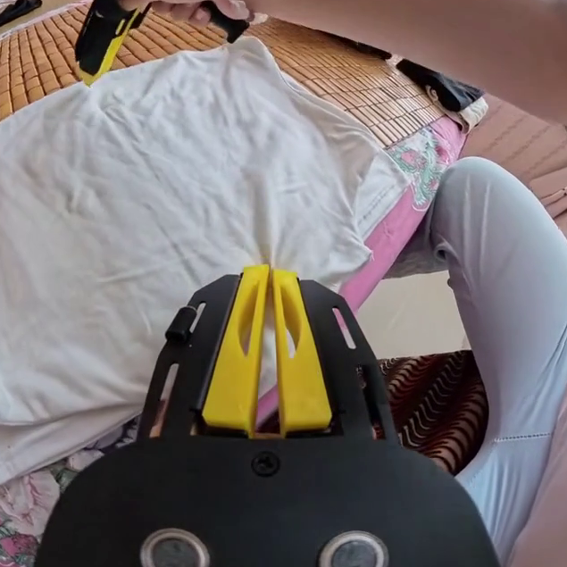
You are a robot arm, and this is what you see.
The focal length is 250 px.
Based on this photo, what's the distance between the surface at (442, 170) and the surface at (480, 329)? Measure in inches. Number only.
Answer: 11.9
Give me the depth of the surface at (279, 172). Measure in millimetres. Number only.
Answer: 230
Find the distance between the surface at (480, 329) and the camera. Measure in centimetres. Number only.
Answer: 27.1
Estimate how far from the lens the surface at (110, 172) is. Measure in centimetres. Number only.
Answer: 17.4
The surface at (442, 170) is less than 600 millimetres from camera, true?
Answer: Yes
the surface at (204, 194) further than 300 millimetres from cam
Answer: No
